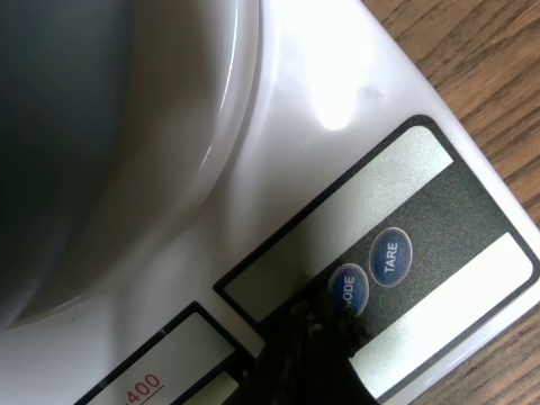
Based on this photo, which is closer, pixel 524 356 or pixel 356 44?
pixel 356 44

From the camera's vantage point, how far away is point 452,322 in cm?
9.3

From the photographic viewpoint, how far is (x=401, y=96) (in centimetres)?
8.4

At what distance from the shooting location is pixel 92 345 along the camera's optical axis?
3.90 inches

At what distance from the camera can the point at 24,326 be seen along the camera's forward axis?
0.101 m

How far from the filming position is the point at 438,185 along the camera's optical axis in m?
0.086

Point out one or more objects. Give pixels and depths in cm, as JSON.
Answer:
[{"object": "scale", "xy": [419, 125], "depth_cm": 8.4}]

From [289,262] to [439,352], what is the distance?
0.158 feet

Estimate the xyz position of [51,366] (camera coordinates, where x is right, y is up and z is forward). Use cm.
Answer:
(-5.7, -4.3, 10.1)

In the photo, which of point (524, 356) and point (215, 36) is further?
point (524, 356)

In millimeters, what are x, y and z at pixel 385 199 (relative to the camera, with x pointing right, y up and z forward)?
(28, 1, 88)

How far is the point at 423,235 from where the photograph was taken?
8.9cm

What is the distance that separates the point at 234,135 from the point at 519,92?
83 millimetres

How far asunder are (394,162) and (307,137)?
22mm

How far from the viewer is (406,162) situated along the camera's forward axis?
0.086 meters

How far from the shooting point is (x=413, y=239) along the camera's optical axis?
0.089 meters

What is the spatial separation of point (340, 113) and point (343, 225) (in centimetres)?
2.7
